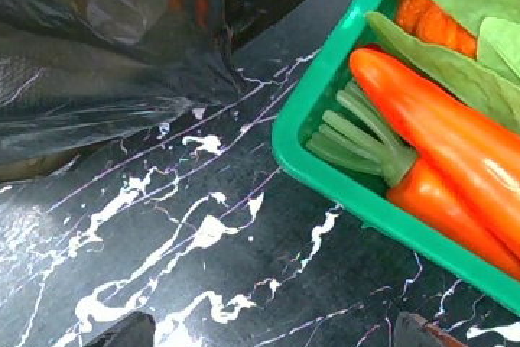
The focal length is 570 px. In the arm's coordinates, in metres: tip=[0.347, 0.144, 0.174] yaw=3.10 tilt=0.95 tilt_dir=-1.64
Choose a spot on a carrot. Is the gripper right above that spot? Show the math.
Carrot: pixel (509, 207)
Spot straight below the gripper: (270, 314)
Offset right in the picture ≈ 0.103 m
Offset up in the picture ≈ 0.046 m
Picture right, in the arm's axes = (cos(yaw), sin(yaw)) = (cos(3.10), sin(3.10)) = (-0.999, 0.042)
Picture up, in the arm's axes = (-sin(yaw), cos(yaw)) = (-0.042, -0.999)
Move = offset right × picture right + offset up × picture up = 0.103 × (-0.999, 0.042) + 0.046 × (-0.042, -0.999) = (-0.105, -0.042) m
New position = tip + move = (0.347, 0.144) + (-0.105, -0.042) = (0.242, 0.102) m
Distance to move = √((-0.105)² + (-0.042)²) = 0.113 m
Lined up (within 0.02 m)? 0.113 ≥ 0.02, so no
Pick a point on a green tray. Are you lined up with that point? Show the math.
Green tray: pixel (321, 120)
Spot straight below the gripper: (270, 314)
Offset right in the picture ≈ 0.025 m
Offset up in the picture ≈ 0.094 m
Picture right, in the arm's axes = (cos(yaw), sin(yaw)) = (cos(3.10), sin(3.10)) = (-0.999, 0.042)
Picture up, in the arm's axes = (-sin(yaw), cos(yaw)) = (-0.042, -0.999)
Move = offset right × picture right + offset up × picture up = 0.025 × (-0.999, 0.042) + 0.094 × (-0.042, -0.999) = (-0.029, -0.093) m
New position = tip + move = (0.347, 0.144) + (-0.029, -0.093) = (0.318, 0.051) m
Distance to move = √((-0.029)² + (-0.093)²) = 0.097 m
Lined up (within 0.02 m)? 0.097 ≥ 0.02, so no
